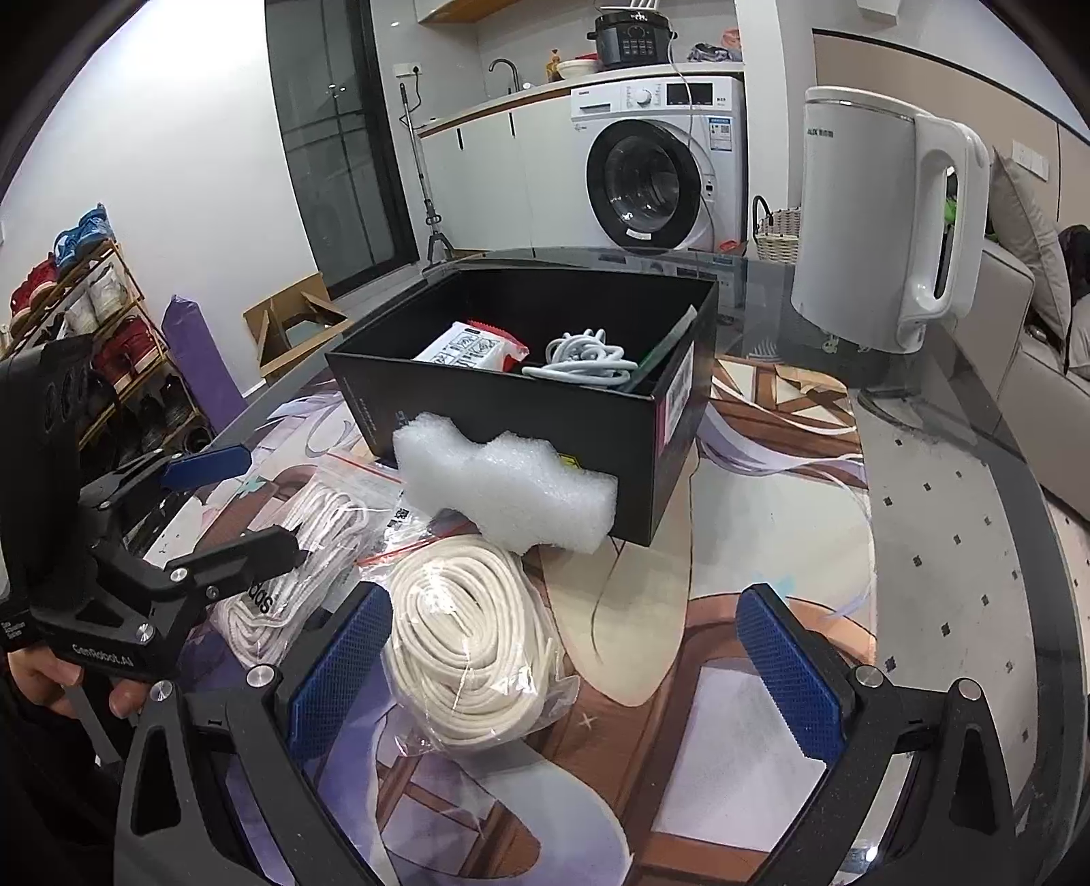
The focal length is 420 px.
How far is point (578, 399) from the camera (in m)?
0.135
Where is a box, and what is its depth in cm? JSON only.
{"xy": [293, 321], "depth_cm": 116.8}
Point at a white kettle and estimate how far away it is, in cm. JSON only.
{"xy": [853, 302], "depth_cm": 26.8}
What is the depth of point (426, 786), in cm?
10.7
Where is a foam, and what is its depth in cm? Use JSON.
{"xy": [512, 484], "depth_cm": 14.5}
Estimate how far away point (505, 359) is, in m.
0.233
